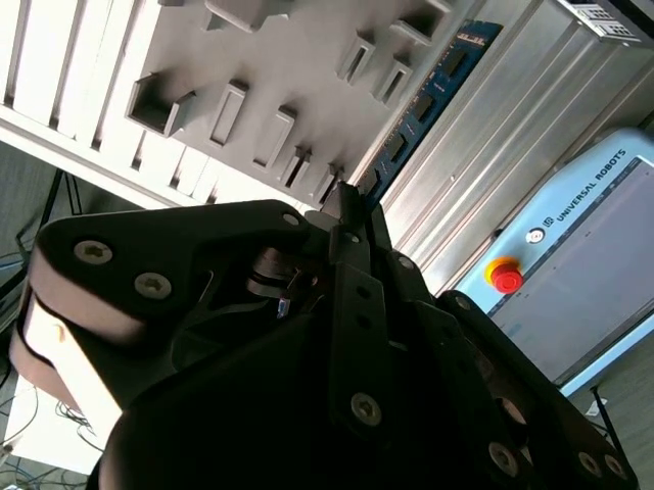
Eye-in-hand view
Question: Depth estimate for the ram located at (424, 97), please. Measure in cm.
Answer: Somewhere near 15.3 centimetres.

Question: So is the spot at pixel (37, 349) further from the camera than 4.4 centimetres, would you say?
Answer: yes

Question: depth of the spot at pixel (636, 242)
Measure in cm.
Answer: Looks like 41.0 centimetres.

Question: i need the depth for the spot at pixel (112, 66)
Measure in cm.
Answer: 35.0 centimetres or so.

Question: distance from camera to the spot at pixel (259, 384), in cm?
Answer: Approximately 6.9 centimetres.

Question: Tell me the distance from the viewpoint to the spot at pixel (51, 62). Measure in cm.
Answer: I'd say 34.9 centimetres.

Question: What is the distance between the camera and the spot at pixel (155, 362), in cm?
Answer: Maybe 7.5 centimetres.

